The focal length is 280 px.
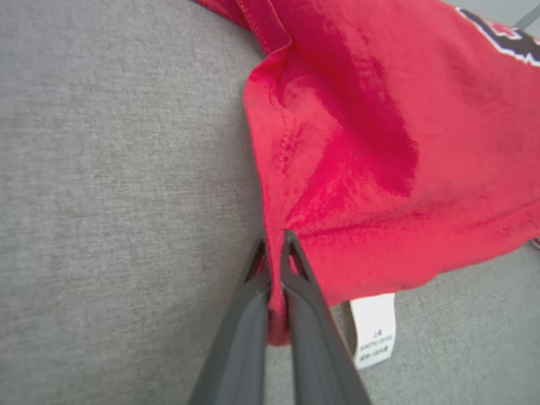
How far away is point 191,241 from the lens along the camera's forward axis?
0.10 meters

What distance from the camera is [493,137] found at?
14.3cm

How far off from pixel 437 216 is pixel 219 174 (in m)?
0.11

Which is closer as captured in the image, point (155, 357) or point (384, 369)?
point (155, 357)

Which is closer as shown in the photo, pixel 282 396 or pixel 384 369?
pixel 282 396

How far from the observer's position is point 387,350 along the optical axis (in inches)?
4.79

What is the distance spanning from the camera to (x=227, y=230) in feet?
0.36

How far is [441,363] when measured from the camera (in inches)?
5.39

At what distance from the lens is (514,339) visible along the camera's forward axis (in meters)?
0.17

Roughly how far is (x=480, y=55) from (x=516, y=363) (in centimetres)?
17.8

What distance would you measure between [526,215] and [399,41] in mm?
142

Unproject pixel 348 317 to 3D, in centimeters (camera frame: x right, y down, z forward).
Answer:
(3.3, 4.8, 11.8)

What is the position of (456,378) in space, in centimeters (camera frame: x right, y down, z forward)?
(9.4, 8.9, 13.9)

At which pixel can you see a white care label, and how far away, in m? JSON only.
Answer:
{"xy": [374, 329], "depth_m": 0.117}

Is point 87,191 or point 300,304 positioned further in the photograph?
point 87,191

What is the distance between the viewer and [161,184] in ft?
0.35

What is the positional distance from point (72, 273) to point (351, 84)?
0.417ft

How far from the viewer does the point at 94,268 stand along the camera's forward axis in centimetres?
8.9
